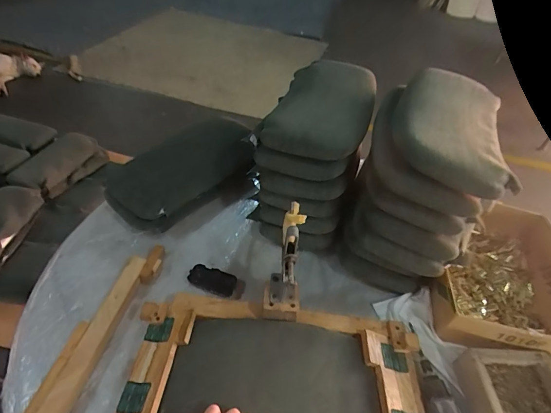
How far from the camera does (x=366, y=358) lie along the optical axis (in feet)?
2.077

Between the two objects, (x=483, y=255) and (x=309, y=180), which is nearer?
(x=309, y=180)

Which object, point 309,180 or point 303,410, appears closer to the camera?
point 303,410

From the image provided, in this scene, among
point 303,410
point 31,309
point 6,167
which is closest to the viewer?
point 303,410

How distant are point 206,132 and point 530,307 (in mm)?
913

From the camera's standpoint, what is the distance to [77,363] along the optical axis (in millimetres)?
619

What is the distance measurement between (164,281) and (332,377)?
425 millimetres

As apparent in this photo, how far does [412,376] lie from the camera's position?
681mm

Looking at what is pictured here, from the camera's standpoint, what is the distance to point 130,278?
0.759 meters

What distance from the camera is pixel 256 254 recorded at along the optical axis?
89.3cm

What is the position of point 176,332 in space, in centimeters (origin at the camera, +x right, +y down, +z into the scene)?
(-18.4, 23.5, 64.2)

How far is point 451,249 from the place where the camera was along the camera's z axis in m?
0.671

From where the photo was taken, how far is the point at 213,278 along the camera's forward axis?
785mm

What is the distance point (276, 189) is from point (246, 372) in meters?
0.380

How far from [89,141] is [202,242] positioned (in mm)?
1360

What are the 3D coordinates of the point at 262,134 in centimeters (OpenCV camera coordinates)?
(-2.7, -15.2, 72.3)

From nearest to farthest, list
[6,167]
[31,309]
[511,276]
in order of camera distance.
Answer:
[31,309]
[511,276]
[6,167]

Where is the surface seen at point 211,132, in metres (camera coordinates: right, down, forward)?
(-0.164, -0.192, 0.889)

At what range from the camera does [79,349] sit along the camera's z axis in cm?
63.6

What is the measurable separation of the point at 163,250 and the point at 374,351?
1.653 ft

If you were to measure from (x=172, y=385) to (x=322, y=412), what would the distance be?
256 millimetres

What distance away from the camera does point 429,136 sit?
630 millimetres
